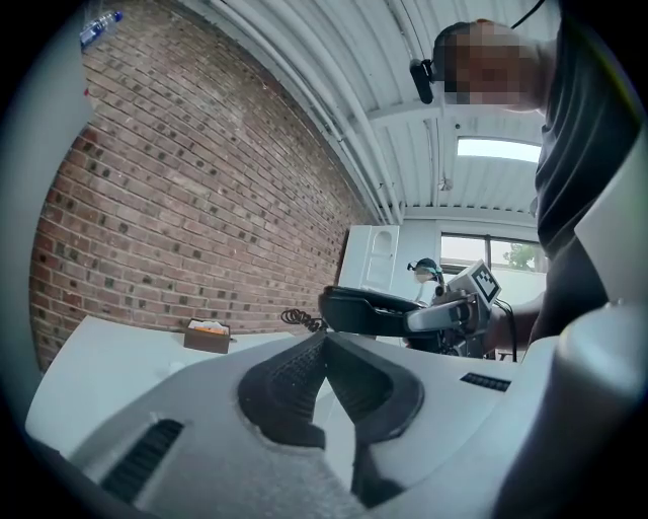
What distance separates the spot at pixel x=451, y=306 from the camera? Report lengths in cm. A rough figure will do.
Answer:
Close to 16 centimetres.
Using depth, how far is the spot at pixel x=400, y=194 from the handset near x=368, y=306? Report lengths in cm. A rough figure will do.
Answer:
Roughly 283 centimetres.
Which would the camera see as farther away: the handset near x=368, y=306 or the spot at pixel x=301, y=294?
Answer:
The spot at pixel x=301, y=294 is deeper.
